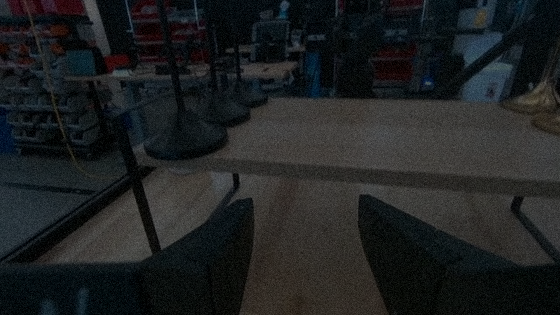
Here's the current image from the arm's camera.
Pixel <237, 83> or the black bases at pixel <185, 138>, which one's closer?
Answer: The black bases at pixel <185, 138>
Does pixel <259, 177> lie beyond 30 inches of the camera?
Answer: No
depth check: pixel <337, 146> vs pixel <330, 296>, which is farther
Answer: Pixel <330, 296>
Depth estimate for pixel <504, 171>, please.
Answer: About 7.1 inches
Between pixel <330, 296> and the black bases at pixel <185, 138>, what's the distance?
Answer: About 7.7 inches
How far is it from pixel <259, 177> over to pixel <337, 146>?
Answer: About 11.0 inches
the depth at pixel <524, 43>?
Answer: About 22.5 inches
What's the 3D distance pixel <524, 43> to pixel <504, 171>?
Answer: About 22.9 inches
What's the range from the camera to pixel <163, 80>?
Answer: About 83.5 inches
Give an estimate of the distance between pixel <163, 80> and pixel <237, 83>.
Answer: About 79.4 inches
